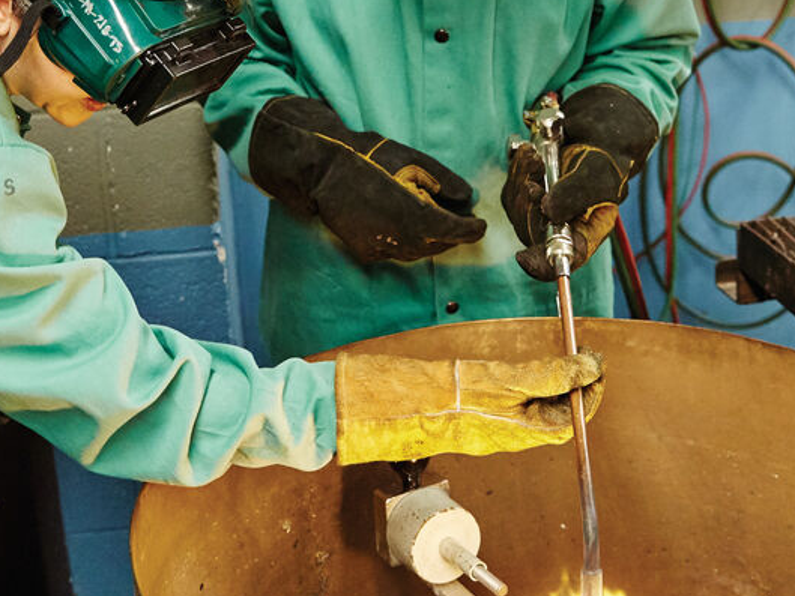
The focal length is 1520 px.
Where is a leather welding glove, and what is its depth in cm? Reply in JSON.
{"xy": [456, 404], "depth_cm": 133.3}
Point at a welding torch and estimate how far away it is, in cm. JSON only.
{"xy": [562, 267], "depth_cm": 144.0}
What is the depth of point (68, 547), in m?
2.071
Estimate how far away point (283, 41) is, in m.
1.781
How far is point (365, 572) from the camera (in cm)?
160.2
